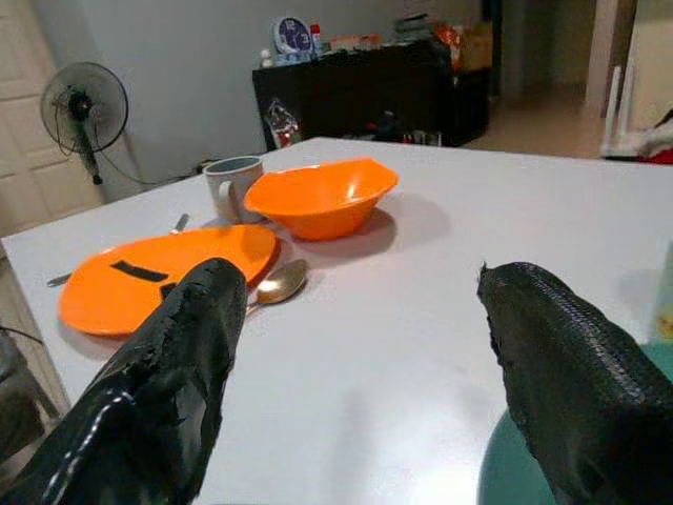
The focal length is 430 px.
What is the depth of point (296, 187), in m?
0.570
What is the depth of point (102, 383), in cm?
6.4
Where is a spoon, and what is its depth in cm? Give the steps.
Location: (286, 281)
Endpoints: (268, 276), (284, 300)
Span in the image = sqrt((284 - 268)**2 + (300 - 276)**2) = 29 px
True span ~ 2.7 cm
Distance = focal length * true span / span in the image = 430 * 2.7 / 29 = 40.0 cm
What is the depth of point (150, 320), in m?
0.074
